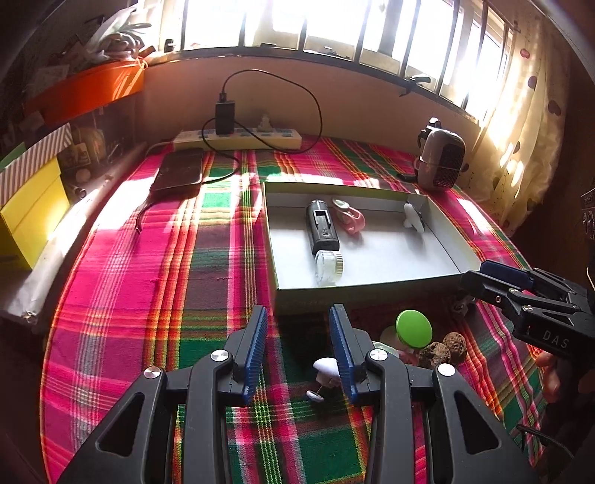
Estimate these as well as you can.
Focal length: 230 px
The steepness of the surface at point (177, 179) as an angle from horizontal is 1 degree.
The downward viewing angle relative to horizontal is 42 degrees.
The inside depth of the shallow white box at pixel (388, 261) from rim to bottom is 3.4 centimeters.
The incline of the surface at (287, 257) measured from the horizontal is 2 degrees.
